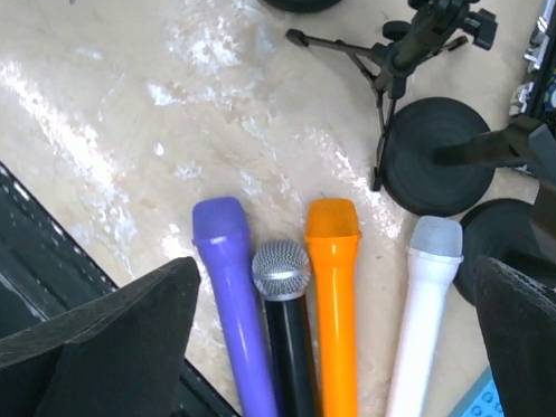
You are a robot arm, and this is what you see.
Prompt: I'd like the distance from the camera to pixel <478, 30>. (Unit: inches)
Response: The depth is 9 in.

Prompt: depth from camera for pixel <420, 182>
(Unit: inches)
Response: Maybe 17 in.

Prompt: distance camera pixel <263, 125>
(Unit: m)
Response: About 0.44 m.

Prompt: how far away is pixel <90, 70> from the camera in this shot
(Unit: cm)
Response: About 44 cm.

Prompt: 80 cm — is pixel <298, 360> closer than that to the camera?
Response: Yep.

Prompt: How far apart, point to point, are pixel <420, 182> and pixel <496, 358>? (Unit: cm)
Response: Looks like 31 cm.

